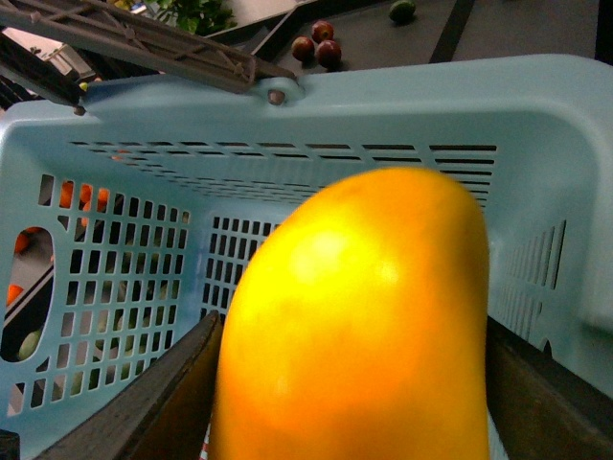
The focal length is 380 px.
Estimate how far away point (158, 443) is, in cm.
6.8
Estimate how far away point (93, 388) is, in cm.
33.4
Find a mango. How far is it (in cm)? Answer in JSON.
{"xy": [354, 316], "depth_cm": 7.0}
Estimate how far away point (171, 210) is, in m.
0.38
